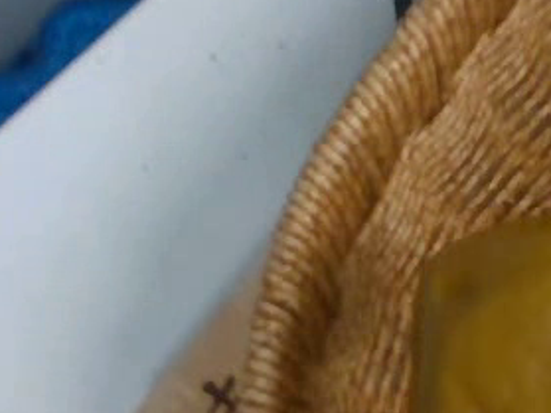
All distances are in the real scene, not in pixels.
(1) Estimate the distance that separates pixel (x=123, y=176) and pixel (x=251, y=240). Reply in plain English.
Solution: Close to 3.9 cm.
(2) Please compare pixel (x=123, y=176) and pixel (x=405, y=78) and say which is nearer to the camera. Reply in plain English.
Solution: It looks like pixel (x=405, y=78) is nearer.
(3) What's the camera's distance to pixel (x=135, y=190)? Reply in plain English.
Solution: Roughly 32.5 cm from the viewpoint.
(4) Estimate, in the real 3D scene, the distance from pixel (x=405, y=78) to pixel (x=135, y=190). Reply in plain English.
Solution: ~9.7 cm
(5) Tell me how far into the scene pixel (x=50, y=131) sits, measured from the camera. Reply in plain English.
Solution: Looks like 33.2 cm.
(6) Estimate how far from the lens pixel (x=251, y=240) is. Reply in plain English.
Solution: Its depth is about 31.7 cm.
